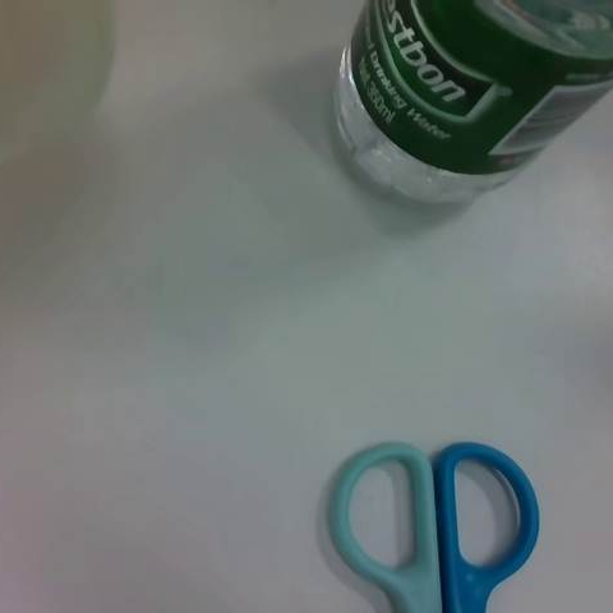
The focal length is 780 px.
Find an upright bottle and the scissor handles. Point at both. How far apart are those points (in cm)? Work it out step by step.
Upright bottle: at (480, 90), depth ≈ 17.1 cm
Scissor handles: at (429, 524), depth ≈ 20.1 cm
Gap across the image ≈ 10.3 cm
Depth gap = 20.1 - 17.1 = 3.0 cm
Straight-line distance = √(gap across the image² + depth gap²) = √(10.3² + 3.0²) = 10.7 cm
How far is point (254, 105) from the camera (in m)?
0.226
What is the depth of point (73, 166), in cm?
21.3
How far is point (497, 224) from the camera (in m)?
0.230
